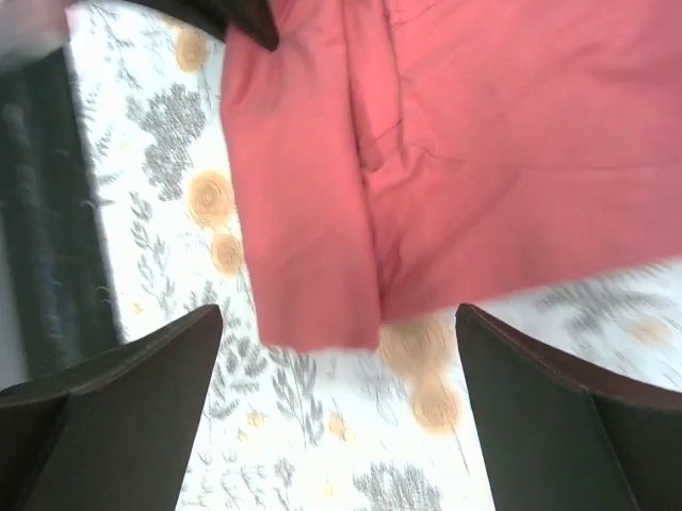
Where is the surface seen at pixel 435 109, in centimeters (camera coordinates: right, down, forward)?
(5.1, -8.3, 22.8)

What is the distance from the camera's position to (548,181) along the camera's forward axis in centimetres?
21.3

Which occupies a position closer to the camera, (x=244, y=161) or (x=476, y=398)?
(x=476, y=398)

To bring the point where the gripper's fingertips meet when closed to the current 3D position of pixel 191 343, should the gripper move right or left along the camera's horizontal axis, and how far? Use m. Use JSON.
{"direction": "left", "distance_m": 0.042}

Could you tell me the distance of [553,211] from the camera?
21.0cm

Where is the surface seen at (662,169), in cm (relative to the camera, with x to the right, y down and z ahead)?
(15.4, -4.4, 19.9)

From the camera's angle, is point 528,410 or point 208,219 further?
point 208,219

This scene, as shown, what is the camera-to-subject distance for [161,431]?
100 mm

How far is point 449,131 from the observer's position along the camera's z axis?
0.738 ft

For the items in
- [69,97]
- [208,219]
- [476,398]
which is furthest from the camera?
[69,97]

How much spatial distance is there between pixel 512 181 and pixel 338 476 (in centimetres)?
21.4

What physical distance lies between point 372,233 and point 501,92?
0.100 metres

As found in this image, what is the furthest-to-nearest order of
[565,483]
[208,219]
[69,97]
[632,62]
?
1. [69,97]
2. [208,219]
3. [632,62]
4. [565,483]

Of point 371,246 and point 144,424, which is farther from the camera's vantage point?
point 371,246

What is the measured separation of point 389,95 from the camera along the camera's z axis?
239 millimetres

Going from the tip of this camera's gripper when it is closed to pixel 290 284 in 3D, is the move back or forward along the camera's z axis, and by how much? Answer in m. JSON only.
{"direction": "forward", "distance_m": 0.084}

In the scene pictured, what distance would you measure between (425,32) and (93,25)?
268 millimetres

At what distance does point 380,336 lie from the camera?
25.5cm

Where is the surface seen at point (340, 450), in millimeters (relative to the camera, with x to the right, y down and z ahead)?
(-1, 125, 274)

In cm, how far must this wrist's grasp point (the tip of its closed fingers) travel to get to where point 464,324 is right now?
4.4

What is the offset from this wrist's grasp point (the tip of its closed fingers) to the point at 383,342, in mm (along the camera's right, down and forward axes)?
(27, 31, 108)

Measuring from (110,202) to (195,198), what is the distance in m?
0.086

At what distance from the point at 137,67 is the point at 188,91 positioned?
5.2 cm

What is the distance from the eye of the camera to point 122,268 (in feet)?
1.096

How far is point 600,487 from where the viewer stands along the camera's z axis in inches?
2.67

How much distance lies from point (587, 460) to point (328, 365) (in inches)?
8.35

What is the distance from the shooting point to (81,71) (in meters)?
0.335
